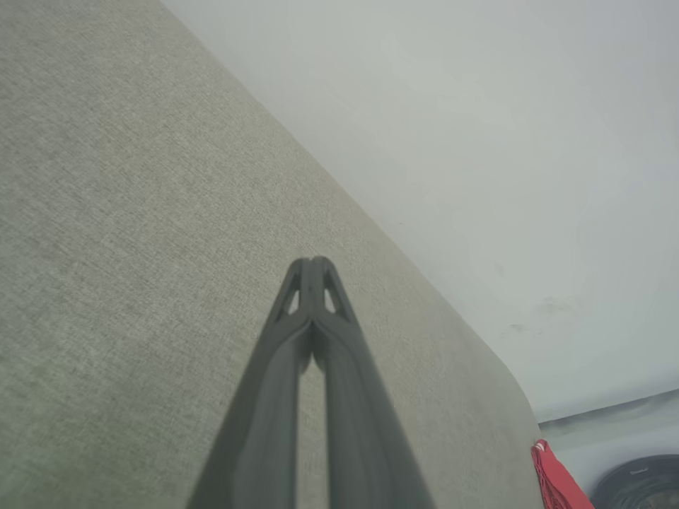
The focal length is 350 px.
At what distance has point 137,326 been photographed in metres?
0.159

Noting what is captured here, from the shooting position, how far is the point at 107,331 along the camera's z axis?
14.8cm

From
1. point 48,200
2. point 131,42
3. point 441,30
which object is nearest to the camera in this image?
point 48,200

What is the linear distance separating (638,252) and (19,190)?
962mm

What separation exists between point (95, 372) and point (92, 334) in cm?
1.6

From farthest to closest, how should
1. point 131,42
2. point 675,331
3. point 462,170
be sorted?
point 675,331 → point 462,170 → point 131,42

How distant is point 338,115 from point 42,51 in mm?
463

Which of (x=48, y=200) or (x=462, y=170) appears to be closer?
(x=48, y=200)

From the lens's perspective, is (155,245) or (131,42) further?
(131,42)

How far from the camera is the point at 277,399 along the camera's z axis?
63 mm

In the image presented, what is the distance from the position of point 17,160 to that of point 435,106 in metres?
0.563

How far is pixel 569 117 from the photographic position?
1.856 feet

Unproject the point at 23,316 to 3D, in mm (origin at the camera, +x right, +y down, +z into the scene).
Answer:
(-124, 25, 128)

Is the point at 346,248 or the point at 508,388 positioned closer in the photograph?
the point at 346,248

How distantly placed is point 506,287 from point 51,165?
33.61 inches

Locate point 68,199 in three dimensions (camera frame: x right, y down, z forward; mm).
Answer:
(-131, -27, 158)

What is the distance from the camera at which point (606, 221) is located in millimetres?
684

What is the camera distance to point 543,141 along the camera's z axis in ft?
1.950

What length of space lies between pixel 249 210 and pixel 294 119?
1.336 ft

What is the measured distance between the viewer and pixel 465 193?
670 mm

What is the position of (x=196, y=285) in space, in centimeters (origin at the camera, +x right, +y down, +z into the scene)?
(-8.0, 1.8, 19.2)

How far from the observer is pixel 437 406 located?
0.328 metres

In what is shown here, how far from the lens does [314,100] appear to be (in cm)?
58.2
